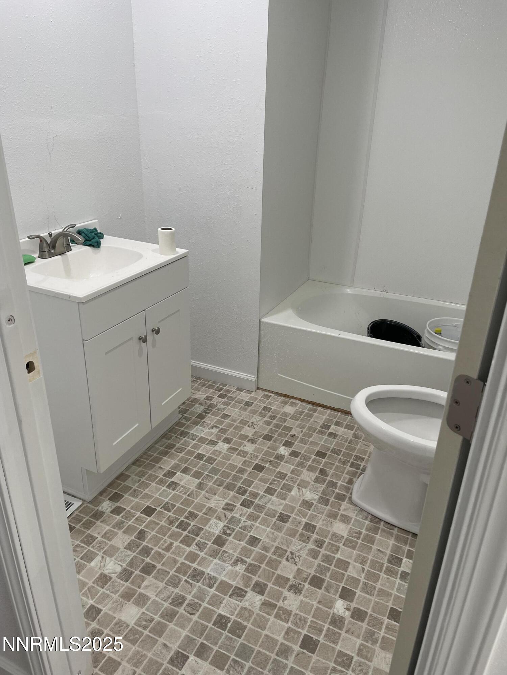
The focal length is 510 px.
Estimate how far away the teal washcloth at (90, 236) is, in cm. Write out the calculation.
Edges: (76, 233), (103, 233)
Actual span: about 11.0 cm
Span in pixels = 103 - 76 = 27 px
Depth = focal length * actual span / span in pixels = 510 * 11.0 / 27 = 207.8 cm
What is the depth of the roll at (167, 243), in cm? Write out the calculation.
Edges: (166, 227), (167, 255)
Actual span: about 11.2 cm
Span in pixels = sqrt((167 - 166)^2 + (255 - 227)^2) = 28 px
Depth = focal length * actual span / span in pixels = 510 * 11.2 / 28 = 204.0 cm
